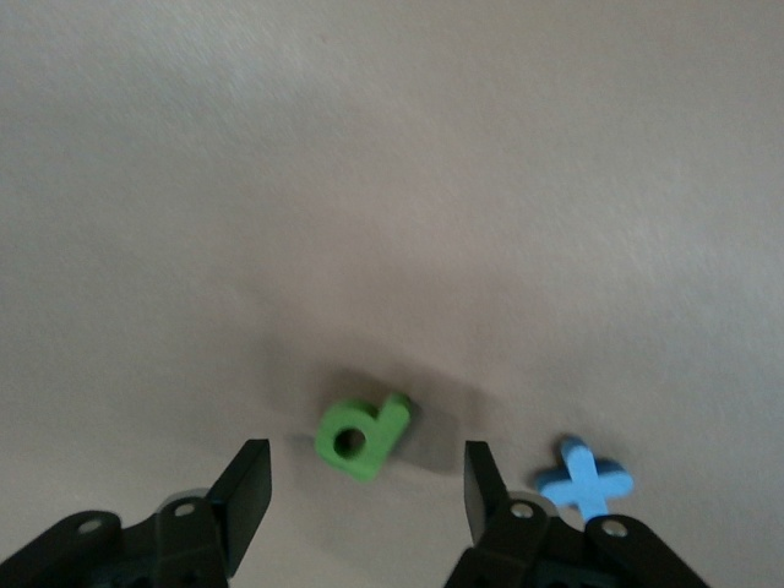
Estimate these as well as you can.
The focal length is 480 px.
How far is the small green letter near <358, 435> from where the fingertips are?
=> 1.7 centimetres
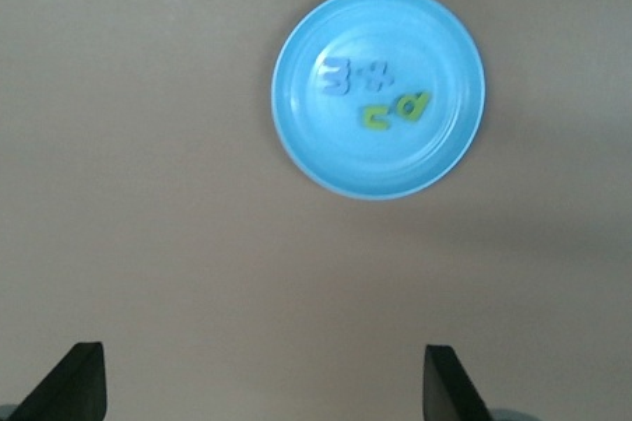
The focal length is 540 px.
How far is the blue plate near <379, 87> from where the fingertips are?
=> 40.2 centimetres
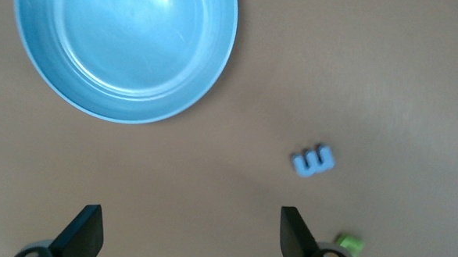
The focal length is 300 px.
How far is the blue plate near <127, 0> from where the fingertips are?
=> 21.0 centimetres
